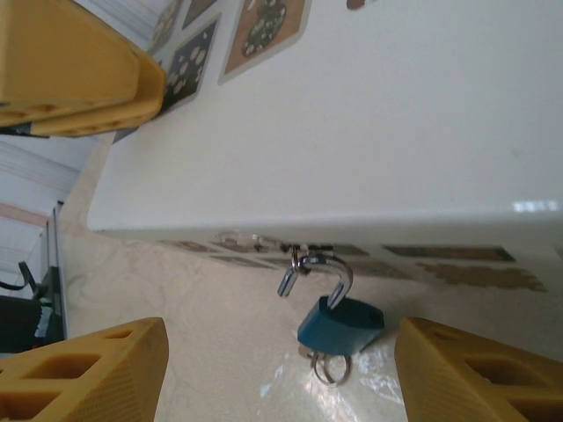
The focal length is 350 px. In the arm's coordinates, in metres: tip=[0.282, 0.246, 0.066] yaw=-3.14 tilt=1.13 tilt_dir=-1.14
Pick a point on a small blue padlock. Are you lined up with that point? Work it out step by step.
Small blue padlock: pixel (341, 323)
Spot straight below the gripper: (357, 348)
Offset right in the picture ≈ 0.001 m
Offset up in the picture ≈ 0.007 m
Picture right, in the arm's axes = (cos(yaw), sin(yaw)) = (cos(-3.14), sin(-3.14)) = (-1.000, -0.002)
Picture up, in the arm's axes = (-sin(yaw), cos(yaw)) = (0.002, -1.000)
Move = offset right × picture right + offset up × picture up = 0.001 × (-1.000, -0.002) + 0.007 × (0.002, -1.000) = (-0.001, -0.007) m
Goal = tip + move = (0.282, 0.246) + (-0.001, -0.007) = (0.281, 0.239) m
Length of the move = √((-0.001)² + (-0.007)²) = 0.007 m
Lined up (within 0.02 m)? 0.007 < 0.02, so yes
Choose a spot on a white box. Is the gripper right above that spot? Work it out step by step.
White box: pixel (352, 114)
Spot straight below the gripper: (357, 348)
Offset right in the picture ≈ 0.043 m
Offset up in the picture ≈ 0.031 m
Picture right, in the arm's axes = (cos(yaw), sin(yaw)) = (cos(-3.14), sin(-3.14)) = (-1.000, -0.002)
Picture up, in the arm's axes = (-sin(yaw), cos(yaw)) = (0.002, -1.000)
Move = offset right × picture right + offset up × picture up = 0.043 × (-1.000, -0.002) + 0.031 × (0.002, -1.000) = (-0.043, -0.031) m
Goal = tip + move = (0.282, 0.246) + (-0.043, -0.031) = (0.239, 0.215) m
Length of the move = √((-0.043)² + (-0.031)²) = 0.053 m
Lined up (within 0.02 m)? 0.053 ≥ 0.02, so no
